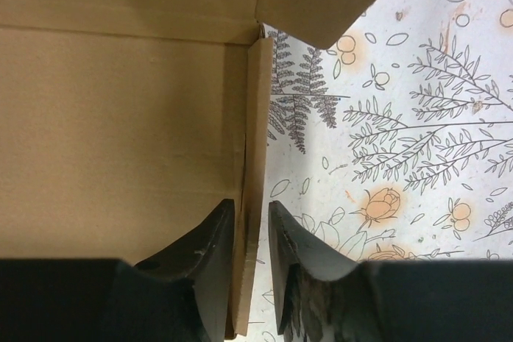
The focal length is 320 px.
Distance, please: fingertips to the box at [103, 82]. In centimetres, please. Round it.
9 centimeters

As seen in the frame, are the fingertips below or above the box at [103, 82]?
below

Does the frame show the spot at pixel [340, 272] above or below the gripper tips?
below

